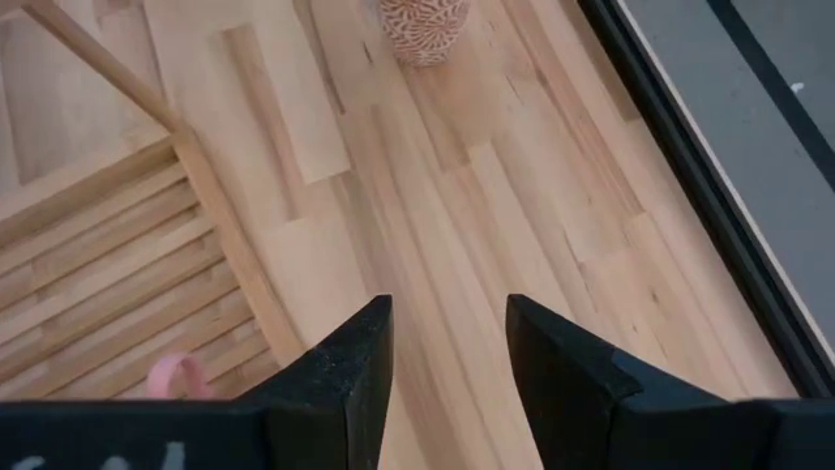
Question: Can you tell me if the orange-patterned mug at (424,24) is right or left of the pink mug at (171,370) in this shot?
Answer: Right.

Question: Does a forward move of 5 centimeters leave the gripper's fingertips short of the pink mug at (171,370)? Return a boolean.
Answer: True

Question: Ignoring horizontal offset, is the orange-patterned mug at (424,24) down or up from the pink mug at (171,370) in the frame?
Answer: Up.

